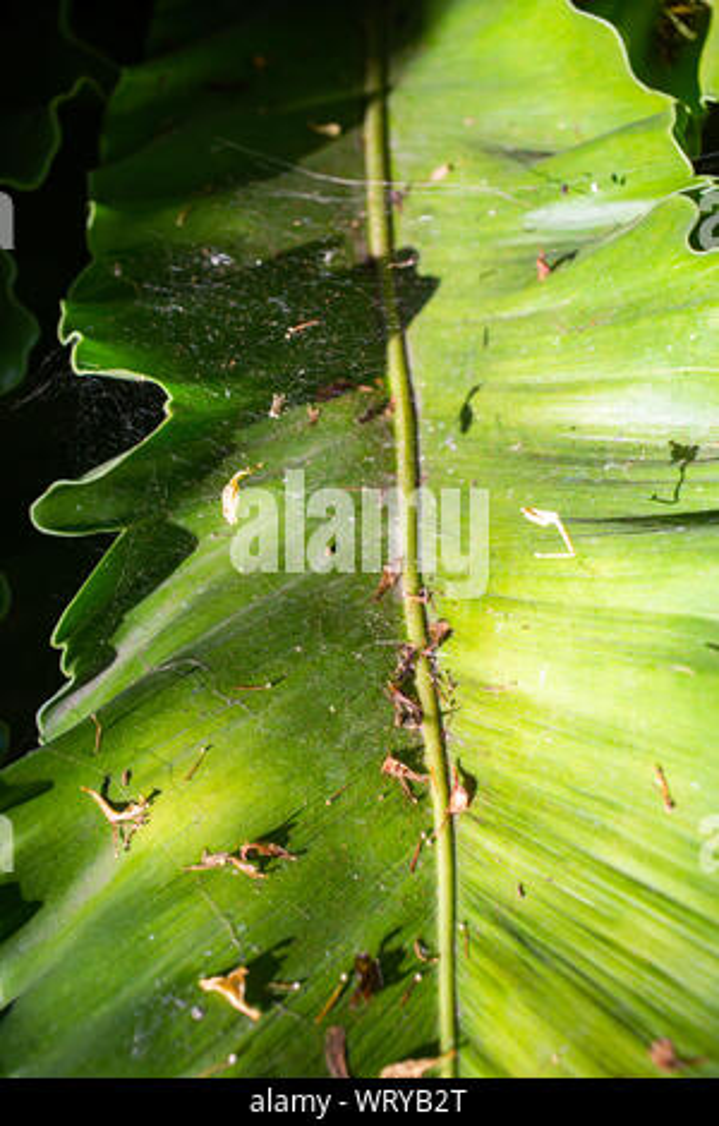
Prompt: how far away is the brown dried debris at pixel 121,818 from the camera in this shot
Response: roughly 26.3cm

